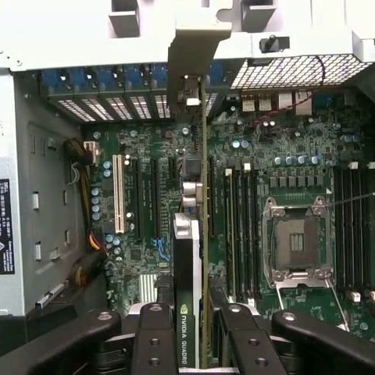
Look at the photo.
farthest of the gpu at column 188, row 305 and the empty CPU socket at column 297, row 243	The empty CPU socket
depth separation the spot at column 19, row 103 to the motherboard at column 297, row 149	149 mm
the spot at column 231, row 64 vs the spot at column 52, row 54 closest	The spot at column 52, row 54
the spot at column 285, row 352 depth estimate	95 mm
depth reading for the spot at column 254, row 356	77 mm
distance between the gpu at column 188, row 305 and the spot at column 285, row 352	45 mm
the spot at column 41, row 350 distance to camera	78 mm
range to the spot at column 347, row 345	85 mm
